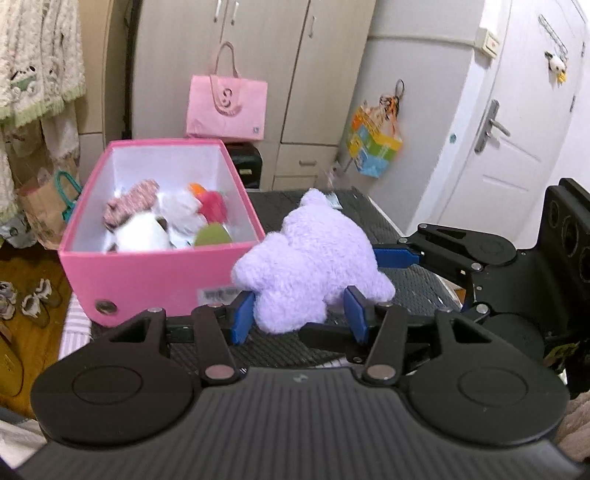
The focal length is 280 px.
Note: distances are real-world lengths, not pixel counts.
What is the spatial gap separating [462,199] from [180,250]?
1.105 m

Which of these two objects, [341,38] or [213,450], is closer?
[213,450]

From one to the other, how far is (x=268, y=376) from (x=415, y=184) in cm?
103.1

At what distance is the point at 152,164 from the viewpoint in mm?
425

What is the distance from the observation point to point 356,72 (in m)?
1.209

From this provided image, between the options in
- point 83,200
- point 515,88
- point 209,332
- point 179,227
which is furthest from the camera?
point 515,88

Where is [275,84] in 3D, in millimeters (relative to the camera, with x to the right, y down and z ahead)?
(-102, -639, 1108)

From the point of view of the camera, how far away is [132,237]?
0.830ft

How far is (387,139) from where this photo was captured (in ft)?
3.236

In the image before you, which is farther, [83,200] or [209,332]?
[83,200]

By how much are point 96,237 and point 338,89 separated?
1266mm

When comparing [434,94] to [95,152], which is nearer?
[434,94]

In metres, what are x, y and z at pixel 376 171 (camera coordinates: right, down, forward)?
(0.324, -0.236, 1.095)

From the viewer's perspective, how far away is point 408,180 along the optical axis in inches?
39.32

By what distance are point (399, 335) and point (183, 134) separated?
47.73 inches

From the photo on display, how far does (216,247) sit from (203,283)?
45mm

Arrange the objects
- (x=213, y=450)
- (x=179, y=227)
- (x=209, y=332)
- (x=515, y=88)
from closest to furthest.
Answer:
1. (x=213, y=450)
2. (x=209, y=332)
3. (x=179, y=227)
4. (x=515, y=88)

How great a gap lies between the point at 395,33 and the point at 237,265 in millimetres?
1313

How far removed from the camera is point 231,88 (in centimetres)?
97.2

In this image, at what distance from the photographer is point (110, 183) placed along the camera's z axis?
0.377m

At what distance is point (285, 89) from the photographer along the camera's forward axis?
1.139 m

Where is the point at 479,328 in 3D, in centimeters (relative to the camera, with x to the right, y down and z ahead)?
(6.2, 3.4, 7.5)

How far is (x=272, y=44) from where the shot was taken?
98.5 centimetres
